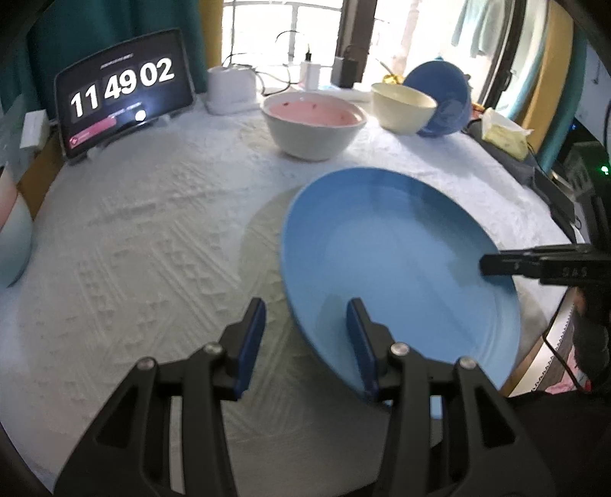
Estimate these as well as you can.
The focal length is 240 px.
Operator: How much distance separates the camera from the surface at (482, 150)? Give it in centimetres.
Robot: 37.5
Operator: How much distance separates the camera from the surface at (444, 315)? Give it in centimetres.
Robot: 13.9
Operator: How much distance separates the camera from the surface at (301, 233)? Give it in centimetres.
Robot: 14.9
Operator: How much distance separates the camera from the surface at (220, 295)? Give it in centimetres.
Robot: 14.9
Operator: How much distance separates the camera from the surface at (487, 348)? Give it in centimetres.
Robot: 11.6
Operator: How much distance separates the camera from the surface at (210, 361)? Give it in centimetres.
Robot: 7.0
